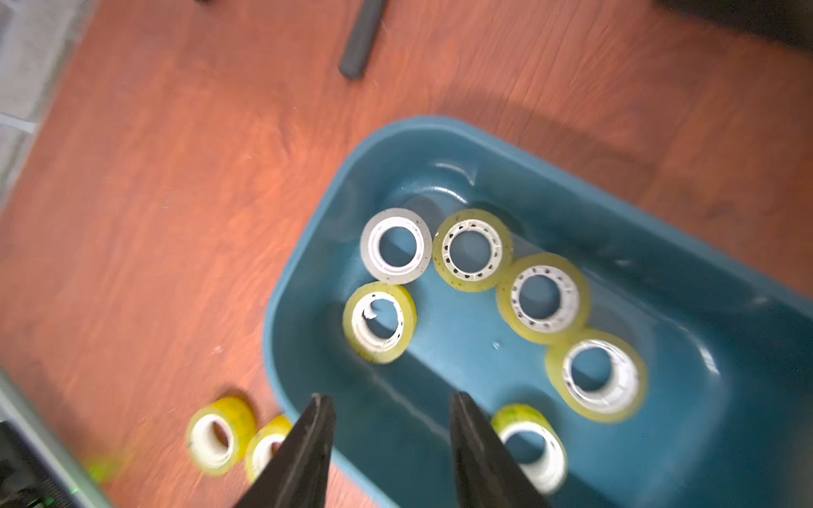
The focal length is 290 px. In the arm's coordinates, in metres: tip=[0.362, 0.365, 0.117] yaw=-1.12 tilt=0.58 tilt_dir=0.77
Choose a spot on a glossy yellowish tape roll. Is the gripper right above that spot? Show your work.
Glossy yellowish tape roll: at (560, 327)
Spot straight below the gripper: (427, 344)
Error right in the image ≈ 0.077 m
Error up in the image ≈ 0.017 m
Image right, in the arm's axes = (cos(yaw), sin(yaw)) = (cos(-1.12), sin(-1.12)) = (0.436, -0.900)
Image up, in the arm's axes = (-sin(yaw), cos(yaw)) = (0.900, 0.436)
Move = error right * image right + error up * image up = 0.077 * (0.436, -0.900) + 0.017 * (0.900, 0.436) = (0.049, -0.062) m
Target = tip + move = (0.362, 0.365) + (0.049, -0.062) = (0.411, 0.303) m
Length of the move = sqrt(0.049^2 + (-0.062)^2) = 0.079 m
Lined up (within 0.02 m)? 0.079 >= 0.02, so no
